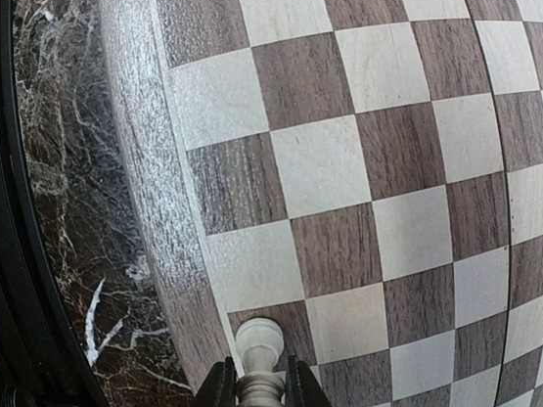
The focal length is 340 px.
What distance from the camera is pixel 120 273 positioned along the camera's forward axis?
14.5 cm

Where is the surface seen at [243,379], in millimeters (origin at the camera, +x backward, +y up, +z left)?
(-84, -49, 8)

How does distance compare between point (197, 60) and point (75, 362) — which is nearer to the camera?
point (197, 60)

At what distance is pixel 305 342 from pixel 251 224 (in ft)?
0.167

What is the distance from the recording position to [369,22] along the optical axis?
0.104 metres

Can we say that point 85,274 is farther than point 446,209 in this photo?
Yes

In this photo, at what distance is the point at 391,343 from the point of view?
0.121 m

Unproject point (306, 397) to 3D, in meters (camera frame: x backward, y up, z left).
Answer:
(-0.071, -0.047, -0.009)

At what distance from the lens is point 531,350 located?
0.122m

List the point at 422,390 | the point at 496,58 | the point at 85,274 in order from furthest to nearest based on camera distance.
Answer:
the point at 85,274
the point at 422,390
the point at 496,58

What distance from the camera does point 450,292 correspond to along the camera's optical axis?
0.385 feet

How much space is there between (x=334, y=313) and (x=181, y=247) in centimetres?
6.1

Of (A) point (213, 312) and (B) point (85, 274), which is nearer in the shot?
(A) point (213, 312)

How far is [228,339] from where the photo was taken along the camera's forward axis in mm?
122

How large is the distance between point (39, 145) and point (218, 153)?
3.96 inches

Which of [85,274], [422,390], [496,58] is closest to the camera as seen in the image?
[496,58]

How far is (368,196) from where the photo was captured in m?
0.113

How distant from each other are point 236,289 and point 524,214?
122 mm

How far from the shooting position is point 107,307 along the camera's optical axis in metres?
0.148

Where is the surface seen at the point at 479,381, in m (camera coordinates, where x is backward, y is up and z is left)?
(-0.124, -0.084, -0.100)

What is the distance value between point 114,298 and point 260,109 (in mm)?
113

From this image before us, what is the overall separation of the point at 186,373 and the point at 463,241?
4.88 inches

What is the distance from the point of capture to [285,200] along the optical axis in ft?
0.374
